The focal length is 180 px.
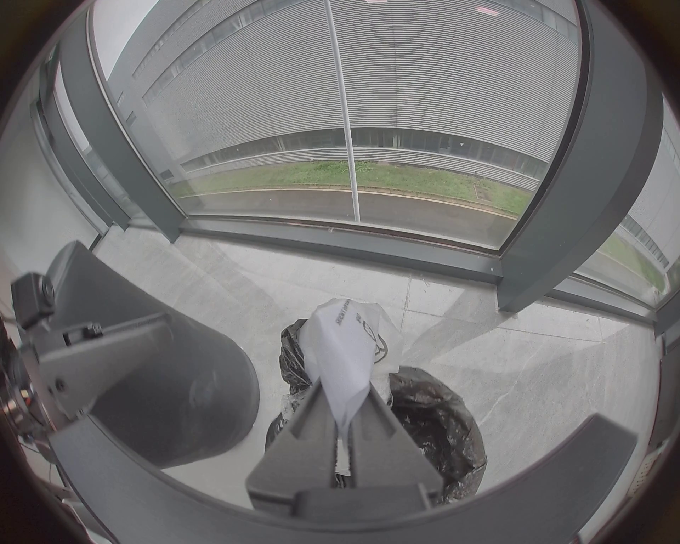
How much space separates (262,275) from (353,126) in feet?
1.585

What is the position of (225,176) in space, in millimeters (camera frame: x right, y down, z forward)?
(-390, -326, 520)

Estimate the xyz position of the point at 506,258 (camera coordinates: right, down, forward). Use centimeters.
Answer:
(44.9, -4.0, 38.7)

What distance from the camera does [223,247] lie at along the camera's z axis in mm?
671

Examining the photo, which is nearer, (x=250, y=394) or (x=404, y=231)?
(x=250, y=394)

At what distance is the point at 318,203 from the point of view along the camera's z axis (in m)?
0.526

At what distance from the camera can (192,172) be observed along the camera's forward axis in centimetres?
52.5

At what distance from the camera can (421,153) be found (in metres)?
0.318

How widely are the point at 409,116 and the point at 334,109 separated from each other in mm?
149

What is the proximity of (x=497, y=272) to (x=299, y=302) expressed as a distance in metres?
0.554

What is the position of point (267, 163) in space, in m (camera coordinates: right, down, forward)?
(-0.201, -0.304, 0.445)

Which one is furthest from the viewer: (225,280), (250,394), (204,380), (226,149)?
(225,280)

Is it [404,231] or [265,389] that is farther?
[404,231]

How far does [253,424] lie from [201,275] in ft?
1.834

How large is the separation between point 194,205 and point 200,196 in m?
0.128

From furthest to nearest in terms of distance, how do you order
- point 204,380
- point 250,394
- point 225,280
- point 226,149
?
point 225,280, point 226,149, point 250,394, point 204,380

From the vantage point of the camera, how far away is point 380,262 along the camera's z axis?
0.520 m

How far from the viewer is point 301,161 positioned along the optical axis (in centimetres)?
41.9

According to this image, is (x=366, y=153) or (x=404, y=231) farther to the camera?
(x=404, y=231)

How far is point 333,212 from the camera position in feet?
1.764

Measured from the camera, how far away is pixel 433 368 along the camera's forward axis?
1.172ft

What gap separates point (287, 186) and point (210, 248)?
0.469 m

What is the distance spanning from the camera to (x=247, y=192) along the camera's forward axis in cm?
55.8
